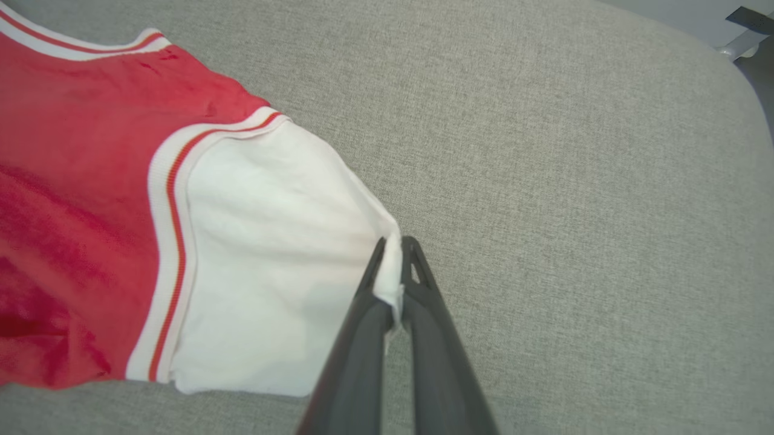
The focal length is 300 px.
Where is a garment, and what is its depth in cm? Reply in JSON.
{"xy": [195, 224], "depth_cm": 13.1}
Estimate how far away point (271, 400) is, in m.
0.131
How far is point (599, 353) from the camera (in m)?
0.150
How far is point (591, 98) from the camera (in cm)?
18.8
